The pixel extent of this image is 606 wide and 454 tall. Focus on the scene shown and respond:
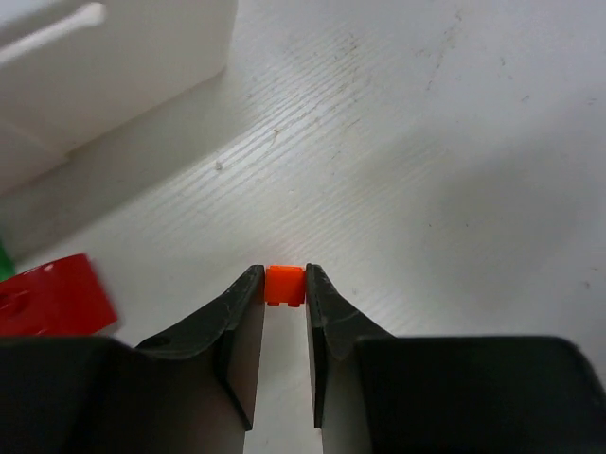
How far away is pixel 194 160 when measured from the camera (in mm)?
173

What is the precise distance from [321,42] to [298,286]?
0.407ft

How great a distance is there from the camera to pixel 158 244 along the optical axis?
0.552 feet

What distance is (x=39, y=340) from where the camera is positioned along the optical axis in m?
0.03

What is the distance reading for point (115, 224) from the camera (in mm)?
166

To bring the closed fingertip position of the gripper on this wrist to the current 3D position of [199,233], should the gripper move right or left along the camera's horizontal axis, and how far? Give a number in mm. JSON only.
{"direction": "left", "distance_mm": 43}

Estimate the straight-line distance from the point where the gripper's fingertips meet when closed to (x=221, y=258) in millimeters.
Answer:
41

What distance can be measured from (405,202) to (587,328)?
0.13 metres

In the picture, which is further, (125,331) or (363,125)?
(363,125)

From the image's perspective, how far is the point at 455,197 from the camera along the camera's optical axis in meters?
0.20

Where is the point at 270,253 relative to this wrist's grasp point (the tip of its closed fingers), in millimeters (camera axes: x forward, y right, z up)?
(27, -11, 6)

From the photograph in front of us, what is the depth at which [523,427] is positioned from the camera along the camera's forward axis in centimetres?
2.9

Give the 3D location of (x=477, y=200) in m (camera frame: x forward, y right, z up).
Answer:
(0.197, 0.092, 0.017)

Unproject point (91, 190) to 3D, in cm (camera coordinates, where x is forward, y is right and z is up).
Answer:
(16.4, -9.6, 1.9)

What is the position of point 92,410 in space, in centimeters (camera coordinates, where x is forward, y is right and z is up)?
(3.1, -1.8, -1.5)

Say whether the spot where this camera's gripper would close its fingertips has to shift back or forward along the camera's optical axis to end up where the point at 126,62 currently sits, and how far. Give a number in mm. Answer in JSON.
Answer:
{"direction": "back", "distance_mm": 31}

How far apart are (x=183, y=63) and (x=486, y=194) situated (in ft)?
0.53

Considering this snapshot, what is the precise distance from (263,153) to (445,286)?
0.375 ft

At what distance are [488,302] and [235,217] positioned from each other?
13.9 centimetres

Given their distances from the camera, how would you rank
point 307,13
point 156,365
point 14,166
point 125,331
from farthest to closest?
point 307,13 > point 125,331 > point 14,166 > point 156,365

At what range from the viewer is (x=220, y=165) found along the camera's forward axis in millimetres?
175

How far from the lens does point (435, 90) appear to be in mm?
196

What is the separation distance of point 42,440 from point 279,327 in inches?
5.95

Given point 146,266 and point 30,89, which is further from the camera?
point 146,266

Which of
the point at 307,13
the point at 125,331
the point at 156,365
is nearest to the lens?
the point at 156,365

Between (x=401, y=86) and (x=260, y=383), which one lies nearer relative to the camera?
(x=260, y=383)

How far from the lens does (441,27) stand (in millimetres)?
199
